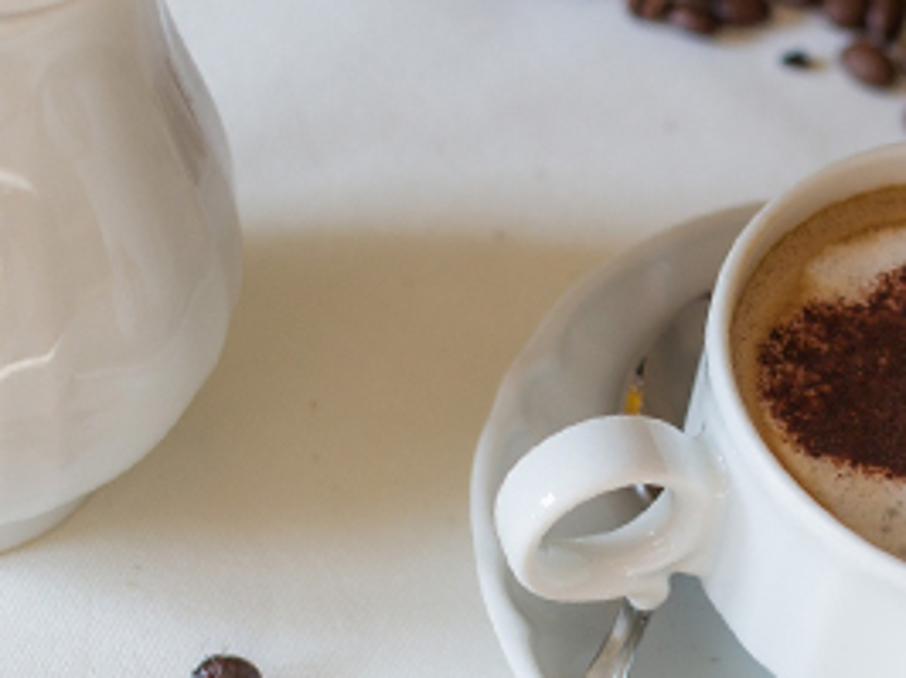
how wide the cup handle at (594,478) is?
approximately 3.3 centimeters
